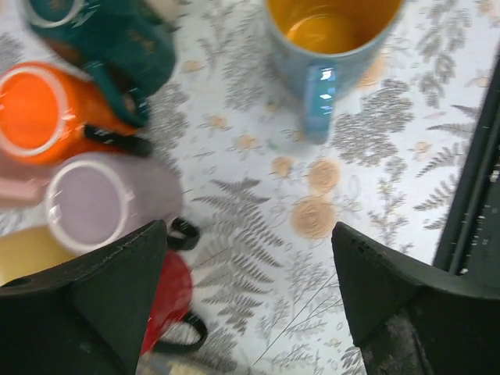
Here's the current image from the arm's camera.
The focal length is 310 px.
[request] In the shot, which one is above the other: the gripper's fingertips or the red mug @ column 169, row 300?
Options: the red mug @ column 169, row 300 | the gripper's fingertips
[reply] the gripper's fingertips
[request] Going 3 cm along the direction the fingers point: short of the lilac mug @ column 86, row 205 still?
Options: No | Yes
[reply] Yes
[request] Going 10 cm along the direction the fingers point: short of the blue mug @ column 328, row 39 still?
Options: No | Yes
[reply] Yes
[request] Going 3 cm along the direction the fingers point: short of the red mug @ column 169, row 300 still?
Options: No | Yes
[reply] No
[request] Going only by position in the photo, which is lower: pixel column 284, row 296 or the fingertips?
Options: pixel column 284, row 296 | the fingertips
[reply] pixel column 284, row 296
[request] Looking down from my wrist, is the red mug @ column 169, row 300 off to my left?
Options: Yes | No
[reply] Yes
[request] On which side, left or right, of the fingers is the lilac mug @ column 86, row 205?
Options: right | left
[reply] left
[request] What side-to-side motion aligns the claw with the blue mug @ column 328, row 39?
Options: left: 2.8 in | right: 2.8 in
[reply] right: 2.8 in
